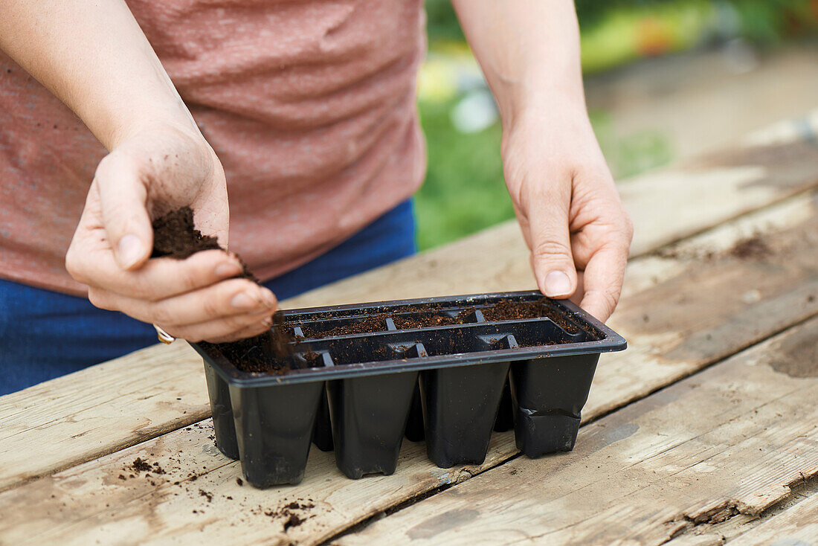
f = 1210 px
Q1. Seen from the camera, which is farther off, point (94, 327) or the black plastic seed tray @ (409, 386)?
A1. Point (94, 327).

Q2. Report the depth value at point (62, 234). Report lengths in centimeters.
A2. Around 79.4 centimeters.

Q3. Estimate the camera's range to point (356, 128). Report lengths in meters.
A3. Around 0.865 meters.

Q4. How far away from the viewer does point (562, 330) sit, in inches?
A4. Around 27.1 inches.

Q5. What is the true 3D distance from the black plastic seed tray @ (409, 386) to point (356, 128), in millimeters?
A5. Around 286 millimeters.

